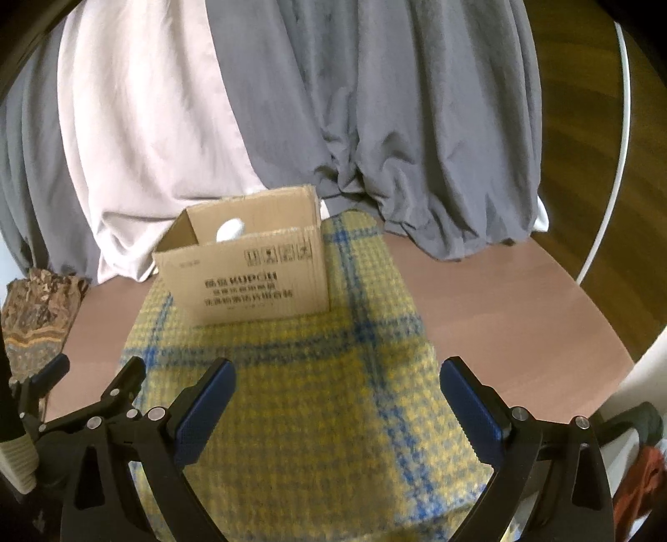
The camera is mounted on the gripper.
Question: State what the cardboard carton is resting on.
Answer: The cardboard carton is resting on a checked woven cloth that lies over the table.

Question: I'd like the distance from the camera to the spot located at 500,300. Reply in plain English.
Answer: Roughly 38.9 centimetres.

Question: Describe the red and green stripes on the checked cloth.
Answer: The stripes on the checked cloth are blue on a yellowish background, not red and green.

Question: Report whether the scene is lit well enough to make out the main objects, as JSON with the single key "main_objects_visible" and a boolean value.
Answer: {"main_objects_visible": true}

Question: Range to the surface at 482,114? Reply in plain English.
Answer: Approximately 38.3 centimetres.

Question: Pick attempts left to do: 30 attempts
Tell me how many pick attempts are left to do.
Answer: 30 attempts

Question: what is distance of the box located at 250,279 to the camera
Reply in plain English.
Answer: It's about 32.6 centimetres away.

